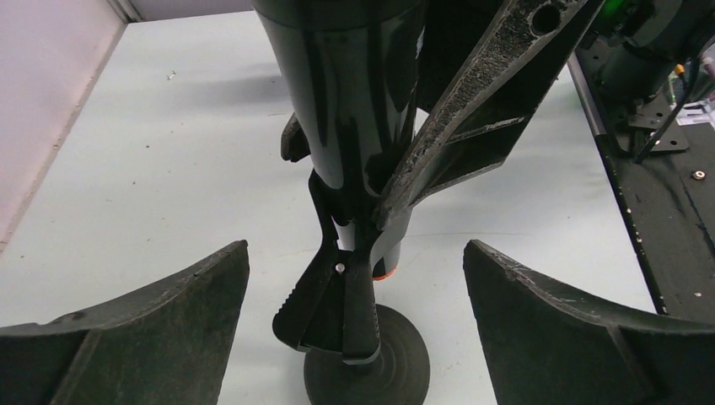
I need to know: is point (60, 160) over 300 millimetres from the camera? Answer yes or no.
yes
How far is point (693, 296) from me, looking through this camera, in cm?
31.9 centimetres or so.
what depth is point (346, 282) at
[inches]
About 5.5 inches.
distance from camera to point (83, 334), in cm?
Maybe 6.0 centimetres.
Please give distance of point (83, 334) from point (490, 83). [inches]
Straight line: 4.6 inches.
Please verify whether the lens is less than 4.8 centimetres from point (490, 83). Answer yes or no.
no
